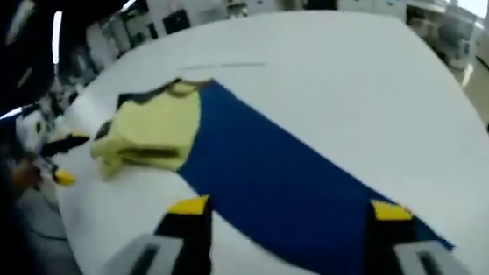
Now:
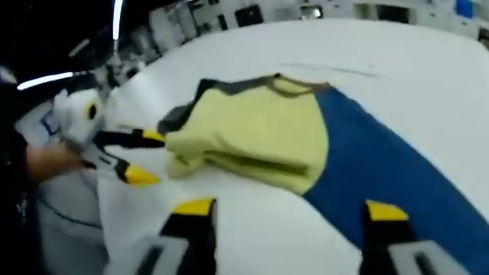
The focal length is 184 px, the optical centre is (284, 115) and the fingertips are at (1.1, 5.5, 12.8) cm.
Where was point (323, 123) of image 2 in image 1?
[199, 113]
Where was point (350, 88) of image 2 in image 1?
[232, 80]
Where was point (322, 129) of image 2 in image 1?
[197, 118]
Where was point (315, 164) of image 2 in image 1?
[186, 146]
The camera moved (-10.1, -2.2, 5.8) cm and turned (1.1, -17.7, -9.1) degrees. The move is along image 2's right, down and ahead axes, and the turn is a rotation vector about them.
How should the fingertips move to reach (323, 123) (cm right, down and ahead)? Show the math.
Same point in image 1: (199, 113)
Lens distortion: too large to triangulate
Estimated depth ≈ 25.5 cm
Right of the camera = (x − centre x) × depth / focal length = (323 − 284) × 25.5 / 184 = 5.4 cm
Down from the camera = (y − centre y) × depth / focal length = (123 − 115) × 25.5 / 184 = 1.1 cm
From the fingertips = (right, down, depth) − fingertips = (5.4, 1.1, 25.5) − (1.1, 5.5, 12.8) = (4.3, -4.4, 12.7) cm
If I closed now, would that point be between the fingertips? no
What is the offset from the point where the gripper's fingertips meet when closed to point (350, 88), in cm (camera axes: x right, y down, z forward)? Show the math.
Same point in image 1: (232, 80)
Lens distortion: too large to triangulate
Estimated depth ≈ 31.9 cm
Right of the camera ≈ 12.1 cm
Down from the camera ≈ -4.9 cm
From the fingertips = (right, down, depth) − fingertips = (12.1, -4.9, 31.9) − (1.1, 5.5, 12.8) = (11.0, -10.4, 19.1) cm
If I closed now, would that point be between the fingertips? no
